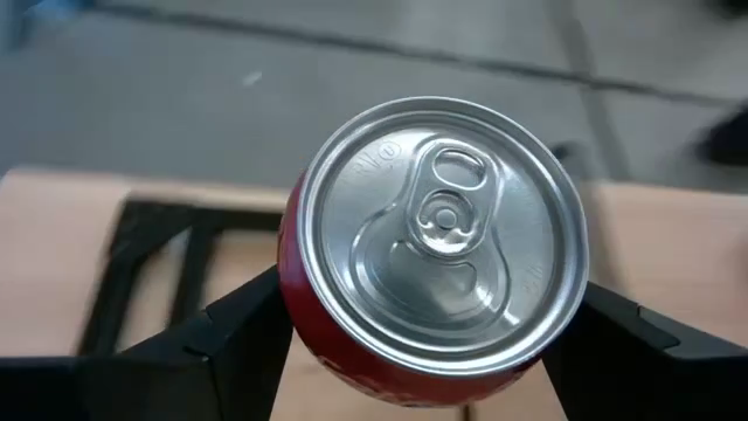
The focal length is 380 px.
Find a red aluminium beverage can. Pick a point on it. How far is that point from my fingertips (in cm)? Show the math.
Where the fingertips would meet: at (411, 279), depth ≈ 11.0 cm
Red aluminium beverage can: at (435, 255), depth ≈ 6.7 cm
Ahead = object depth - fingertip depth = 6.7 - 11.0 = -4.3 cm
Right of the fingertips ≈ 0.0 cm
Down from the fingertips ≈ -1.2 cm
Distance = √(ahead² + right² + down²) = √((-4.3)² + 0.0² + (-1.2)²) = 4.5 cm
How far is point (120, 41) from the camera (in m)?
1.516
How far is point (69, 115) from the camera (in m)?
1.327
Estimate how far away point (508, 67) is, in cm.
188.1
